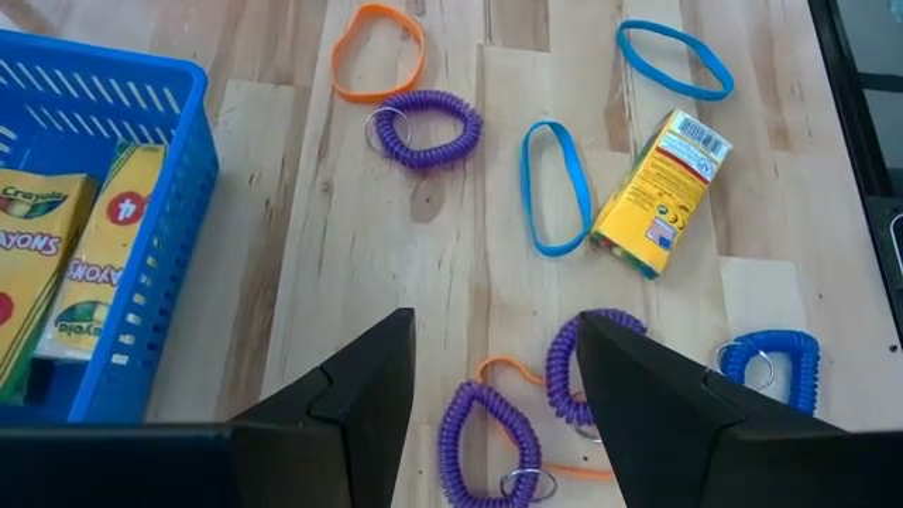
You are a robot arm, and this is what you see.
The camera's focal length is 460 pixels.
Q: In the approach direction, what's the distance between the fingertips and the nearer-to-edge box seen at column 26, row 268?
A: 7.1 centimeters or so.
Q: Alignment to the blue basket seen at column 161, row 212, two components please: lateral and vertical.
A: Move the gripper 11.3 centimeters left and 1.6 centimeters up.
Q: What distance along the pointing axis separates the jaws from the blue basket seen at column 161, row 212?
A: Something like 5.8 centimeters.
Q: What's the horizontal offset of the nearer-to-edge box seen at column 26, row 268 from the tool tip in this view?
A: Estimate: 18.2 centimeters left.
